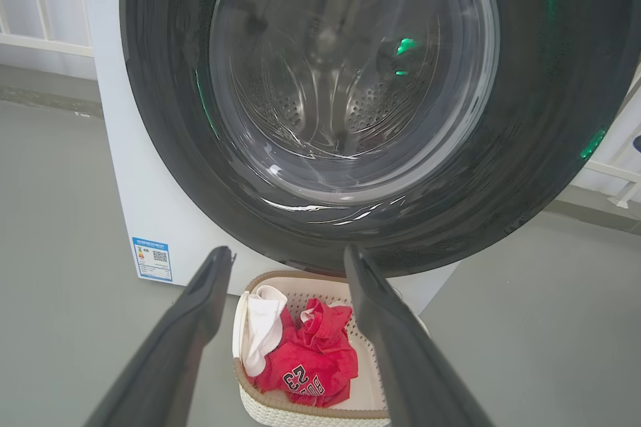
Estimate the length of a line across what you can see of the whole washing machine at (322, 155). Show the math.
Real span ≈ 60.2 cm
Opposite edges: (112, 155), (590, 155)
Span in pixels = 590 - 112 = 478 px
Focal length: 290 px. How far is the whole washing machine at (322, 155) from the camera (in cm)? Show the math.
Depth = focal length × real span / span in pixels = 290 × 60.2 / 478 = 36.5 cm
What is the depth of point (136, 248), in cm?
53.4
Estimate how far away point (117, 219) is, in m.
0.68
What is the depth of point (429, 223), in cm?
41.4
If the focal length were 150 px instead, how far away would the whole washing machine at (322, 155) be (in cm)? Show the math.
Depth = focal length × real span / span in pixels = 150 × 60.2 / 478 = 18.9 cm
